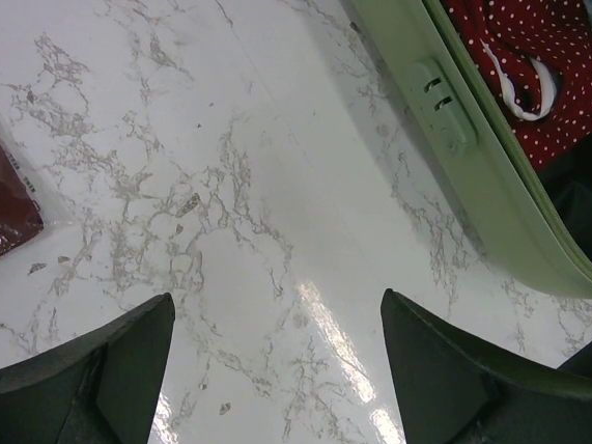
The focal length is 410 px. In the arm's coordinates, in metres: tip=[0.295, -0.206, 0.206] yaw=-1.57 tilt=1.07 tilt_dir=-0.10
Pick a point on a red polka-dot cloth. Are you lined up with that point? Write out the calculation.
Red polka-dot cloth: pixel (550, 31)
Where the gripper would land if lowered vertically: (237, 314)
Gap right in the image ≈ 0.247 m
Gap up in the image ≈ 0.226 m
Image right, in the arm's axes = (cos(yaw), sin(yaw)) = (cos(-1.57), sin(-1.57)) = (0.001, -1.000)
Image up, in the arm's axes = (-sin(yaw), cos(yaw)) = (1.000, 0.001)
Move = gap right × image right + gap up × image up = 0.247 × (0.001, -1.000) + 0.226 × (1.000, 0.001) = (0.226, -0.247) m
New position = tip + move = (0.295, -0.206) + (0.226, -0.247) = (0.521, -0.453) m
Distance to move = √(0.226² + (-0.247)²) = 0.335 m
Lined up (within 0.02 m)? 0.335 ≥ 0.02, so no
